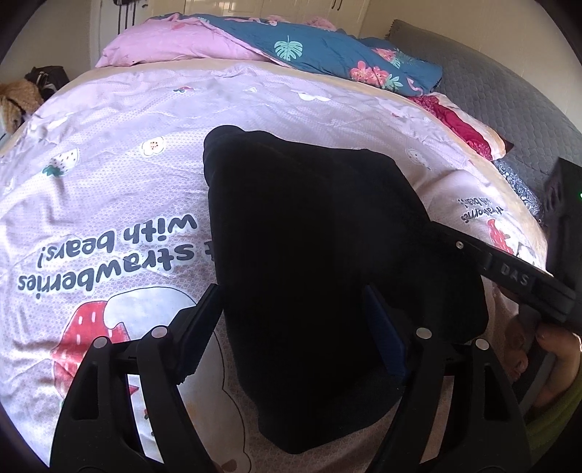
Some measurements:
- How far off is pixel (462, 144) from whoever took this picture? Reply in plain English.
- That's 26.1 inches.
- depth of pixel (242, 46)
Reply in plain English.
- I'd estimate 26.2 inches.
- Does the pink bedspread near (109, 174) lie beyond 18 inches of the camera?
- no
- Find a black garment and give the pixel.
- (309, 247)
